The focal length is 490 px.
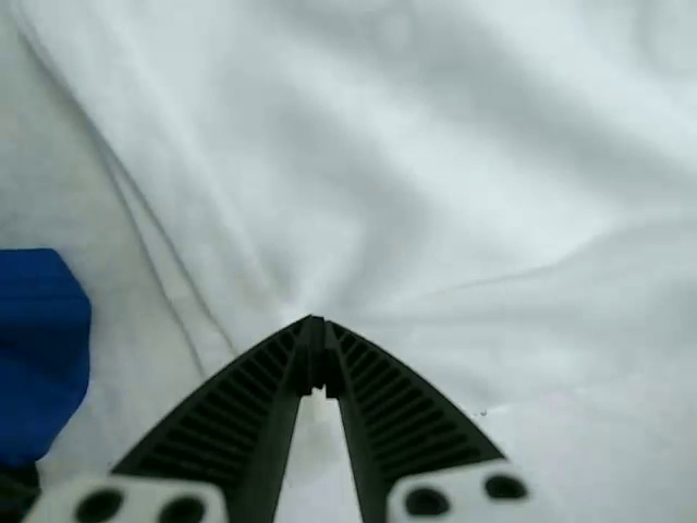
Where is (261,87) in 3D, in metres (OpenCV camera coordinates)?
(-0.022, -0.044, 0.126)

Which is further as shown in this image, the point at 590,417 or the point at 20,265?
the point at 590,417

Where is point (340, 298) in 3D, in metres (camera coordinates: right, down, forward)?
(-0.002, 0.011, 0.144)

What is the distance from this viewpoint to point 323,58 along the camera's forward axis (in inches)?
4.85

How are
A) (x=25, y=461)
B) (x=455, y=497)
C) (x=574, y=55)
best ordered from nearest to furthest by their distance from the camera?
1. (x=455, y=497)
2. (x=574, y=55)
3. (x=25, y=461)

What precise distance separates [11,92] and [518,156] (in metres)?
0.13

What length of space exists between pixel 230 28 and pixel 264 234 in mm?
53

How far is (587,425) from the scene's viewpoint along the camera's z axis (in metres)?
0.16

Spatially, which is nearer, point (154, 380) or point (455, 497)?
point (455, 497)

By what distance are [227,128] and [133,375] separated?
0.08 metres

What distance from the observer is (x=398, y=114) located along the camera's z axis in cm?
12.8

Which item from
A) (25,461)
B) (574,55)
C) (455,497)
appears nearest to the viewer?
(455,497)

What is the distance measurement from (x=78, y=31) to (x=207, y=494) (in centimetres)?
11.3

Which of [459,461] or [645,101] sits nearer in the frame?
[459,461]

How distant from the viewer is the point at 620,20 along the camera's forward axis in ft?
0.40

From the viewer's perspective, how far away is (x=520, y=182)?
0.13 m

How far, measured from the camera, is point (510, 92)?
126mm

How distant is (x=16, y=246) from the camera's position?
0.14 m

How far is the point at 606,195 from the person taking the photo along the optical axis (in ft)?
0.44

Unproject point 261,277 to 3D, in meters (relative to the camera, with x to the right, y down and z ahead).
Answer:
(-0.025, 0.004, 0.142)

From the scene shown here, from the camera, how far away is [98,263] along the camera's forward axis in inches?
5.55

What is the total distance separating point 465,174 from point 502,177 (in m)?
0.01

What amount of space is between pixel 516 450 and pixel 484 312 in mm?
52
